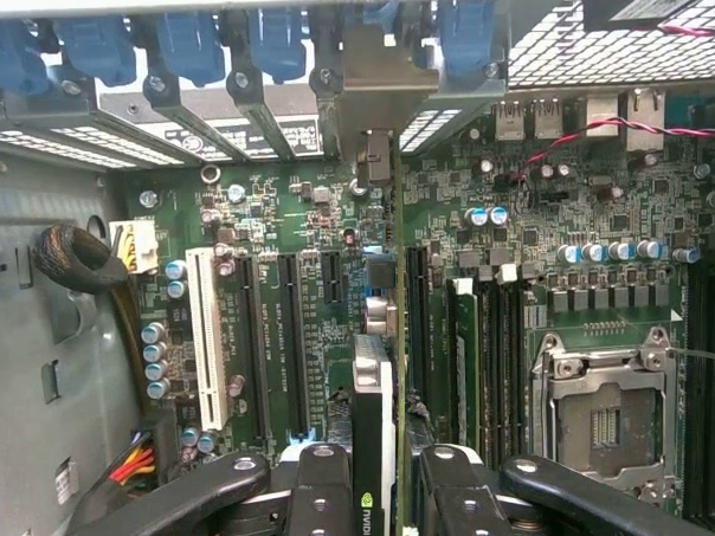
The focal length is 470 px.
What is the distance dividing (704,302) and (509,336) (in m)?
0.102

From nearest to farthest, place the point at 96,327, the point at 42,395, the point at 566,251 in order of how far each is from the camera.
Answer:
the point at 42,395
the point at 96,327
the point at 566,251

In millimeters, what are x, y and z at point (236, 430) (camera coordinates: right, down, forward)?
(-61, 81, 232)

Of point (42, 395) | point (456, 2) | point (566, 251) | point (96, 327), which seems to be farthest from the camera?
point (566, 251)

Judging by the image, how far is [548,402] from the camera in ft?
0.772

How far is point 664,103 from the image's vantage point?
199mm

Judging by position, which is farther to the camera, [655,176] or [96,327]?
[655,176]

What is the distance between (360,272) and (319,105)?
0.114 metres

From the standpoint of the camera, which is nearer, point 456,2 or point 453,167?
point 456,2

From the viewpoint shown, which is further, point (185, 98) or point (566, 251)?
point (566, 251)

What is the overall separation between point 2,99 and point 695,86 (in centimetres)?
24.7

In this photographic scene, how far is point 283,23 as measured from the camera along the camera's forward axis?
9.9cm

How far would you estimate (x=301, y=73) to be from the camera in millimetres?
109

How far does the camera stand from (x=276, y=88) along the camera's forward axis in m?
0.114

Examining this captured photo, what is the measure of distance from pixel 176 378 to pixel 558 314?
192 millimetres

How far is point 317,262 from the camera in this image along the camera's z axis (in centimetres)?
22.7

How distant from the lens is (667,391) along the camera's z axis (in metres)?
0.239

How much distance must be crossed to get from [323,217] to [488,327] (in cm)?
9.7

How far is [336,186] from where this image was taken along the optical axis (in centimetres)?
22.4

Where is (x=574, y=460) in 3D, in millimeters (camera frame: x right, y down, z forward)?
(112, 100, 239)

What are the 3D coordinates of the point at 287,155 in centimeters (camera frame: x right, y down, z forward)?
(-3.2, -5.0, 20.8)

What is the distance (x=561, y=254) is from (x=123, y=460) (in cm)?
22.0

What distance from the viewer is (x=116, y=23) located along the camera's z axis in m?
0.099
